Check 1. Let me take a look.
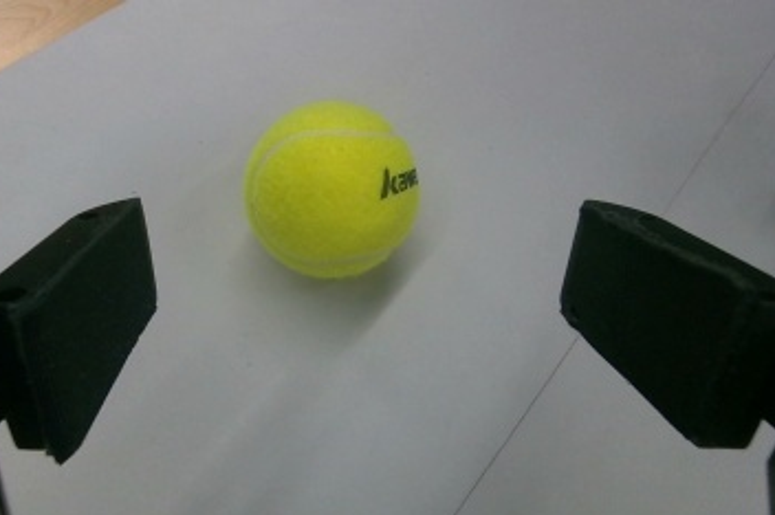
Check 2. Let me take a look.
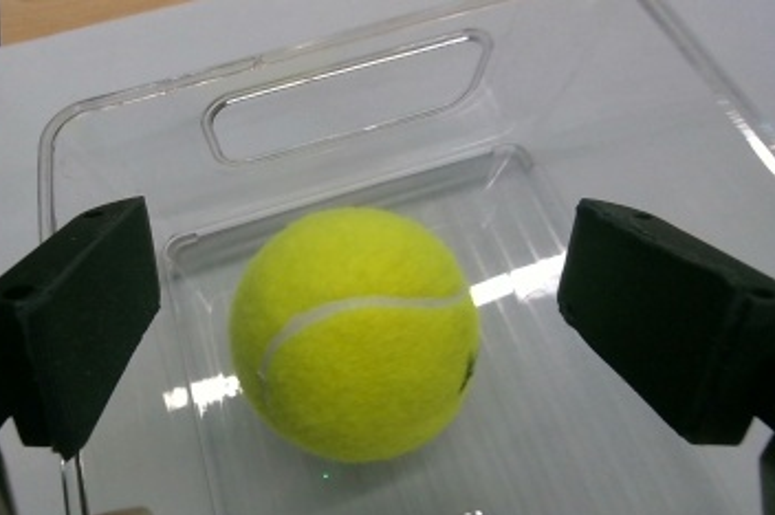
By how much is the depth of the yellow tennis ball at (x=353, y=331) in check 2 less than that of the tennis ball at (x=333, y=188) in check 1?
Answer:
52 mm
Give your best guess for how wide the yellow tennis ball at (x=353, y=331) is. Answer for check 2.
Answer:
58 mm
